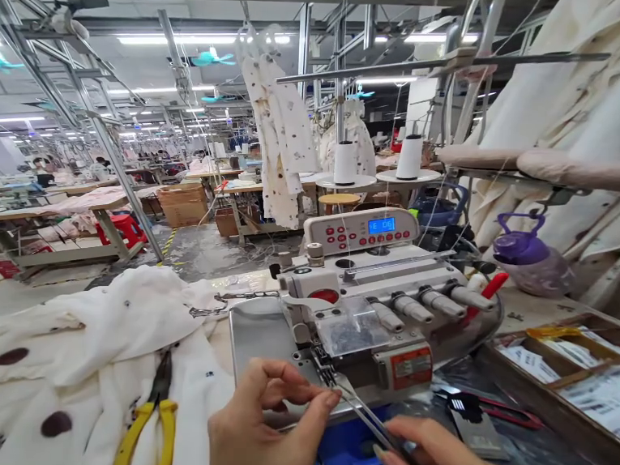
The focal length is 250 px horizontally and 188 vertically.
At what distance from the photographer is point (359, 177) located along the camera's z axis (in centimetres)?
56.2

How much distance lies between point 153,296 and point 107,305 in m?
0.065

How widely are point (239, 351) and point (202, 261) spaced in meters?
1.972

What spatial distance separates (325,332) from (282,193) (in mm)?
1249

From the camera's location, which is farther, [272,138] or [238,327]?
[272,138]

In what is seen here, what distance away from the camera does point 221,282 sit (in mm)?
605

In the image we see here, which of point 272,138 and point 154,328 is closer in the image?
point 154,328

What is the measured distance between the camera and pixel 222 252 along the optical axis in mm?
2201

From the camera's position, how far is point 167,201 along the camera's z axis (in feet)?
10.216

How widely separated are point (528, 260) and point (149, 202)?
4536 mm

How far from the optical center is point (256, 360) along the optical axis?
19.1 cm

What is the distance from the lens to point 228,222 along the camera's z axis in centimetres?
228.7

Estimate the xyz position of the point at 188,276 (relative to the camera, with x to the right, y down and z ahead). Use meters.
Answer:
(-1.007, 0.484, 2.011)

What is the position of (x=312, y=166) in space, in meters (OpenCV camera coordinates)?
(0.008, -0.419, 1.209)

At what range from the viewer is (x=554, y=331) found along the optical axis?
1.246 feet

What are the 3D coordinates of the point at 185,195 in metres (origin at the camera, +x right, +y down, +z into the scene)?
(-1.545, -0.606, 3.017)

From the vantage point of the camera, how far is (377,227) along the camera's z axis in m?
0.345

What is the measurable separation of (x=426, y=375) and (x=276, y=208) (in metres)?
1.181

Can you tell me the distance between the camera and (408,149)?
535 millimetres

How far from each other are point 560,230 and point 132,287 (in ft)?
2.744
